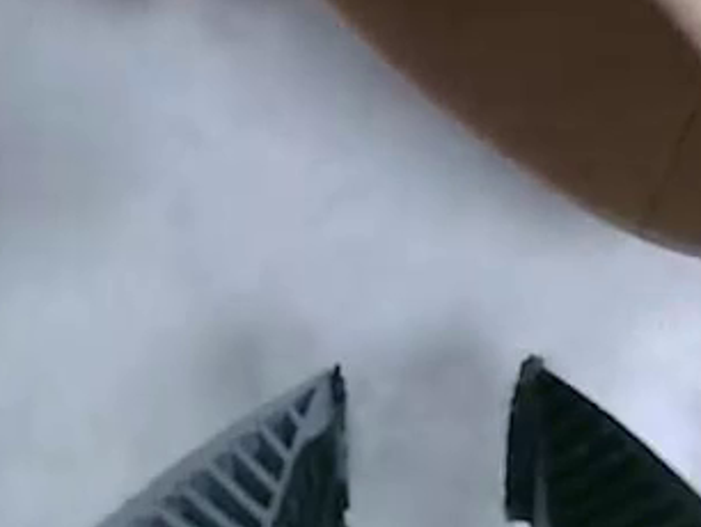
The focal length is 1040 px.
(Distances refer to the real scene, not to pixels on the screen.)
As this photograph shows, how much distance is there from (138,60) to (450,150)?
0.05 m

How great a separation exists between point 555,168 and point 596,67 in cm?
1.4

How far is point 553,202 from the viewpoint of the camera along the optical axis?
13.1 centimetres

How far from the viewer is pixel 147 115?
0.472 feet

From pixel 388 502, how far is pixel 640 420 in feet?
0.11

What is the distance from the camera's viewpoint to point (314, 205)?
138 mm

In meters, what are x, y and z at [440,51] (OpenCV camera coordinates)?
(0.011, -0.026, 0.127)

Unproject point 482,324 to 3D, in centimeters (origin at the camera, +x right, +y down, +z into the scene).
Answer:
(1.7, 0.8, 13.2)

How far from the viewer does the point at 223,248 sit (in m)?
0.14

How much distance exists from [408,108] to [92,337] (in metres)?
0.05

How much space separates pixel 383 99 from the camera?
13.7 cm

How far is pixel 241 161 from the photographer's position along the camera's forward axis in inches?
5.53

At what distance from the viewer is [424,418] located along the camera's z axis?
0.13 m

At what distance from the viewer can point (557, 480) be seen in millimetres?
107

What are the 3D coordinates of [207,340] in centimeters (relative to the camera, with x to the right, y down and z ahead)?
(-1.9, 1.0, 14.0)

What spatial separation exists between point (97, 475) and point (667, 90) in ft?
0.29

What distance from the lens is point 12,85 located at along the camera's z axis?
149 mm
